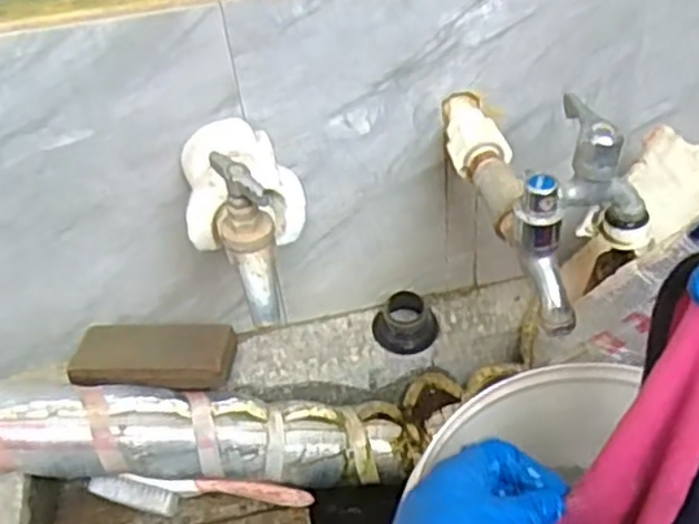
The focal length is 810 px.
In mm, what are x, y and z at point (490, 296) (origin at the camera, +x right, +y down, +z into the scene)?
(127, 31, 719)

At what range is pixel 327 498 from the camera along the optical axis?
0.780 m

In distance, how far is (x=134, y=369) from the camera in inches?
25.20

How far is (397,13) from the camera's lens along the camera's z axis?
53.8 cm

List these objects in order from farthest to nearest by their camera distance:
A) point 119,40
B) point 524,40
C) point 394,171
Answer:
point 394,171
point 524,40
point 119,40

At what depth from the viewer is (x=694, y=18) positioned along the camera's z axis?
58.2 cm

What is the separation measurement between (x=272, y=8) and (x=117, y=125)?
0.436ft

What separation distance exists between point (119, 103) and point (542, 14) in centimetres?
29.4

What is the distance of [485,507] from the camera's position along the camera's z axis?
39.5 centimetres

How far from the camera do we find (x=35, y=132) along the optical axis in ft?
1.801

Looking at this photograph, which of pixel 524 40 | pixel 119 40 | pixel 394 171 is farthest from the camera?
pixel 394 171

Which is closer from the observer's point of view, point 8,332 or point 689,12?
point 689,12

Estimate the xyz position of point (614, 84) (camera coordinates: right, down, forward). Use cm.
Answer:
(20.2, -13.5, 60.7)

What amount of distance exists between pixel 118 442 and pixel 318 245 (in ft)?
0.701

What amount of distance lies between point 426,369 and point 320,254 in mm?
140

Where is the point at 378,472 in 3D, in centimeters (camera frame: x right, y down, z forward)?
(2.4, 17.6, 67.3)

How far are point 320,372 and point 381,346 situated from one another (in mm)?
56

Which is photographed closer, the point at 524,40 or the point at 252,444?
the point at 524,40

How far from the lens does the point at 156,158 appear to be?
577 mm

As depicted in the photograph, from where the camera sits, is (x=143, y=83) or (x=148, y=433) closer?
(x=143, y=83)

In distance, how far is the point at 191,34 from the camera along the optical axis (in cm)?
52.1

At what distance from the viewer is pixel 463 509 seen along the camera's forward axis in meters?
0.390

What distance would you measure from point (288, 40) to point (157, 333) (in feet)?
0.872
